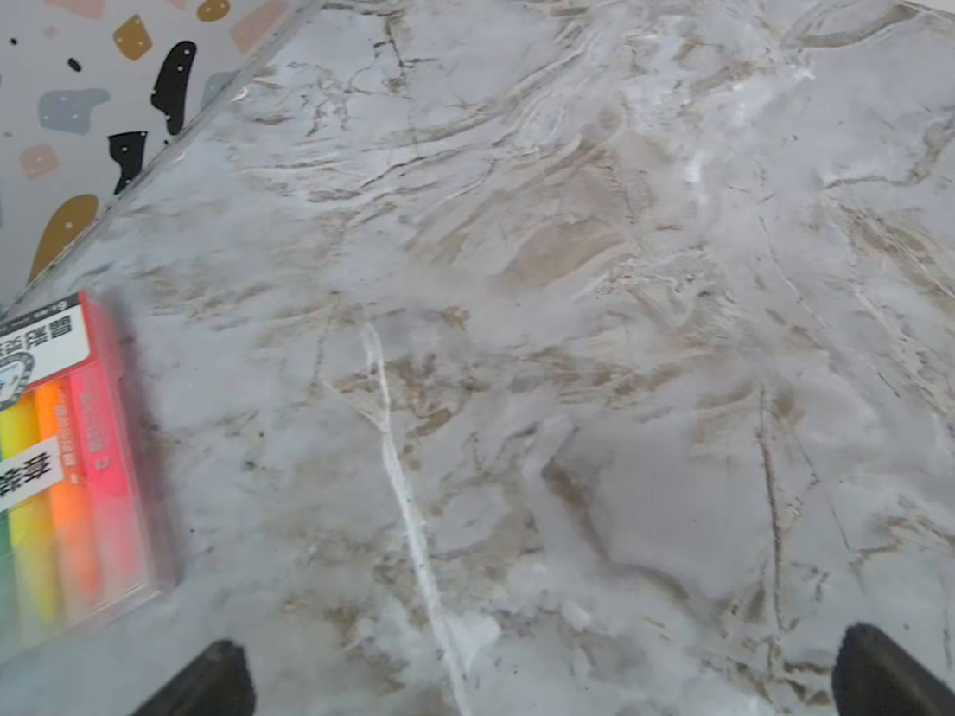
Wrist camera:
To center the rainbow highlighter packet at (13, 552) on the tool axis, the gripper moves 19.0 cm left and 7.4 cm down.
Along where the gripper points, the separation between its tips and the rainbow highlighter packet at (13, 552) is 9.5 cm.
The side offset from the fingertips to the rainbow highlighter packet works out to 19.0 cm left.
